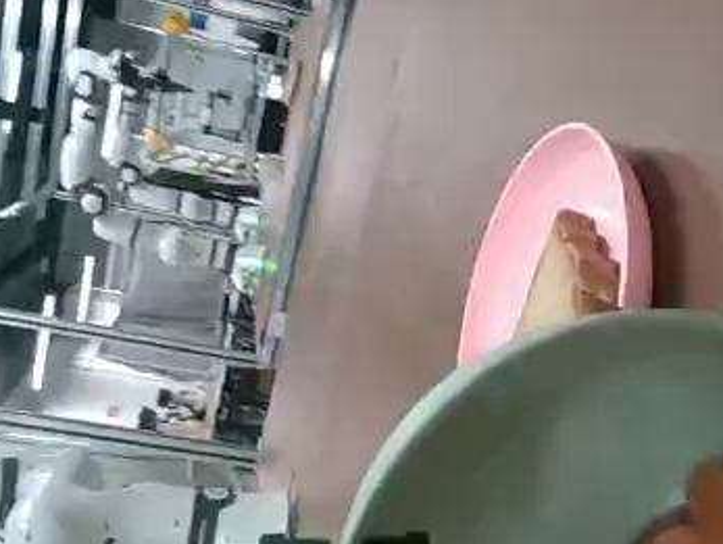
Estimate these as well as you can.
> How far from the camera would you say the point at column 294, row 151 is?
Around 9.1 feet
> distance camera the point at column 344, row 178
Around 4.7 feet
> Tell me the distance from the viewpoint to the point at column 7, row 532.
Around 3.6 feet
